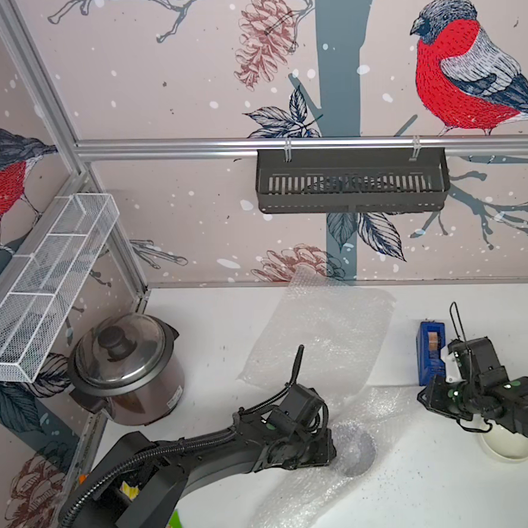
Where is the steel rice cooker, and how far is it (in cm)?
(126, 367), 85.6 cm
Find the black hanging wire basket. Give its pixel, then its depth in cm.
(309, 184), 108.3 cm
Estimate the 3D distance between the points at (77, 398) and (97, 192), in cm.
48.9
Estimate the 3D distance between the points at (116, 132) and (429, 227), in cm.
77.8
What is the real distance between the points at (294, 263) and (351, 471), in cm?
62.6
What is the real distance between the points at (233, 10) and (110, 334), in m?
0.647
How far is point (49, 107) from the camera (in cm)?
86.2
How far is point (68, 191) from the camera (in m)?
0.932
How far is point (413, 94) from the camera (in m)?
0.900
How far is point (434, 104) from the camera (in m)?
0.918
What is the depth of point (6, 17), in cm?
74.7
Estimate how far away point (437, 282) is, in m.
1.288
